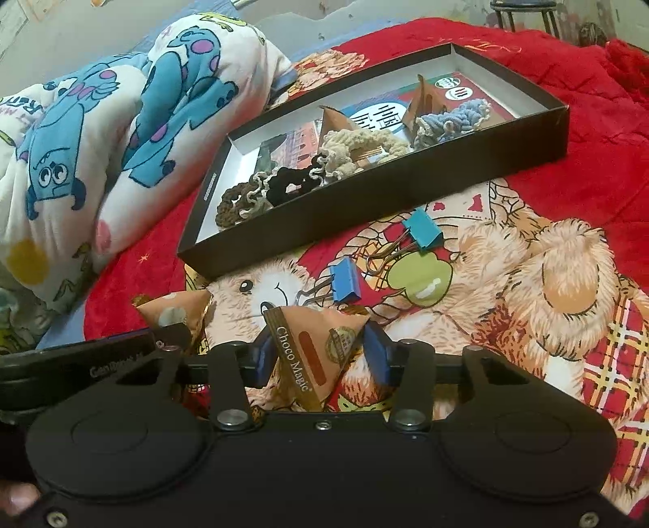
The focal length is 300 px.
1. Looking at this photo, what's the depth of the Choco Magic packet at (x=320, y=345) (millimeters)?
122
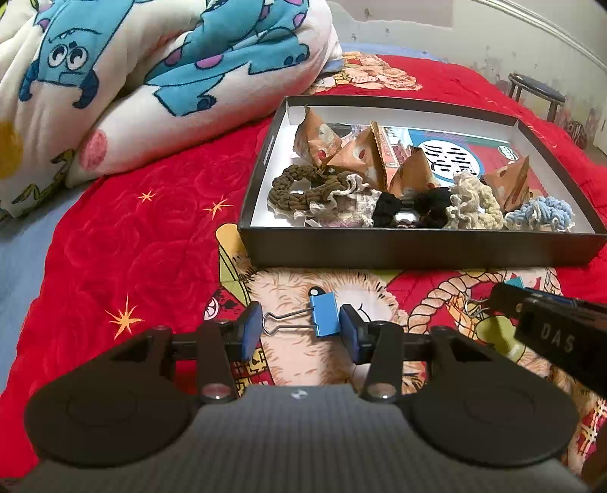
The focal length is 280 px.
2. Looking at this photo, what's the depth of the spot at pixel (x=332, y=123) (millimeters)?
305
